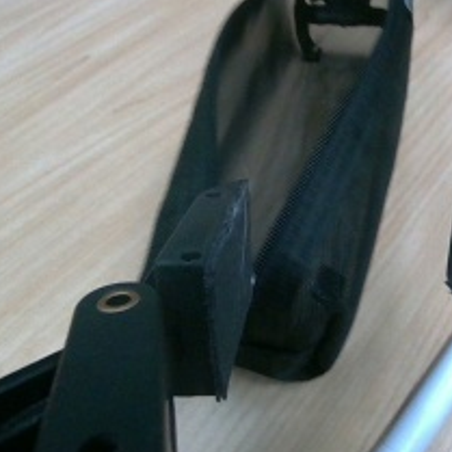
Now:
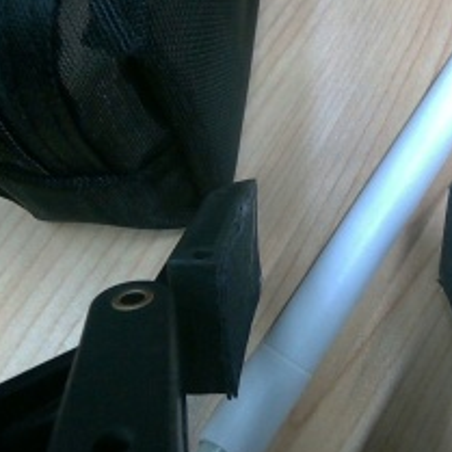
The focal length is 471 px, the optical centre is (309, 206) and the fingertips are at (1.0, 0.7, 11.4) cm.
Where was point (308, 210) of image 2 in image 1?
[405, 358]
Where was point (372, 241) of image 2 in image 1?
out of view
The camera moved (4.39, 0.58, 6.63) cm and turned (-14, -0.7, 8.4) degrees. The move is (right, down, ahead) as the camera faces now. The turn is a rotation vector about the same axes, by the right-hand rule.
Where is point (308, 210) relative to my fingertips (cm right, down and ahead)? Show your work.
Same point in image 1: (405, 358)
Lens distortion: small
Without the rotation = (405, 358) rotated by (14, 0.7, -8.4) degrees = (419, 223)
Disparity in x = 419 - 308 = 111 px
Pixels from centre = 419 - 309 = 110 px
Depth = (focal length · move right - pixels from centre · move ahead) / disparity = (471 · 4.39 - 110 · 6.63) / 111 = (2067.69 - 729.3) / 111 = 1338.39 / 111 = 12.1 cm
Right of the camera = (x - centre x) · depth / focal length = (308 - 309) · 12.1 / 471 = 0.0 cm
Down from the camera = (y - centre y) · depth / focal length = (210 - 206) · 12.1 / 471 = 0.1 cm
Offset = (right, down, depth) - fingertips = (0.0, 0.1, 12.1) - (1.0, 0.7, 11.4) = (-1.0, -0.6, 0.7) cm
Between the fingers? maybe
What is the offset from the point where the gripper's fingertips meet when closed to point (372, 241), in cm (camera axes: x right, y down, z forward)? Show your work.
Same point in image 1: out of view, so can't triangulate
Depth ≈ 11.1 cm
Right of the camera = (x - centre x) · depth / focal length = (372 - 309) · 11.1 / 471 = 1.5 cm
Down from the camera = (y - centre y) · depth / focal length = (241 - 206) · 11.1 / 471 = 0.8 cm
Offset = (right, down, depth) - fingertips = (1.5, 0.8, 11.1) - (1.0, 0.7, 11.4) = (0.5, 0.1, -0.3) cm
Between the fingers? yes
